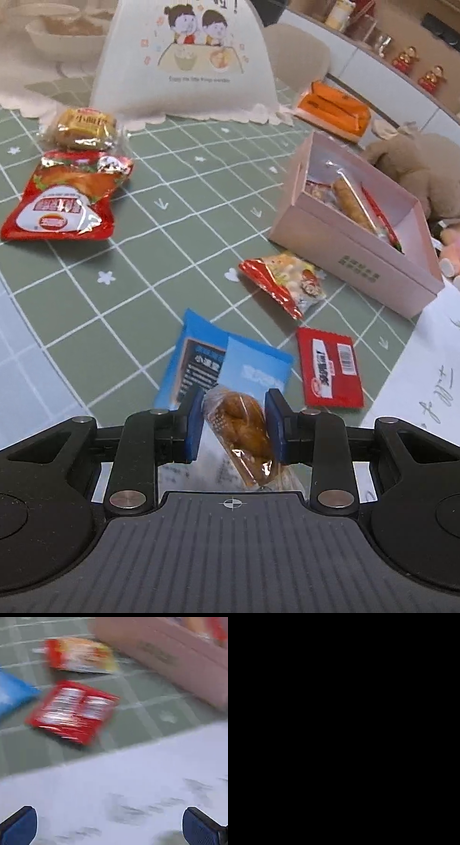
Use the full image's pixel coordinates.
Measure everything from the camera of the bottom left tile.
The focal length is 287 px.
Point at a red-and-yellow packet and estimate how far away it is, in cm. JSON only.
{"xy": [81, 653], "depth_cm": 32.9}
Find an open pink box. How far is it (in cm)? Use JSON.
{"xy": [176, 638], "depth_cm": 30.4}
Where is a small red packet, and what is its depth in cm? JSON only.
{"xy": [73, 711], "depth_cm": 28.2}
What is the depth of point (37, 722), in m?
0.267
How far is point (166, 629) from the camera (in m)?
0.307
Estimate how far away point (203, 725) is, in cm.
30.7
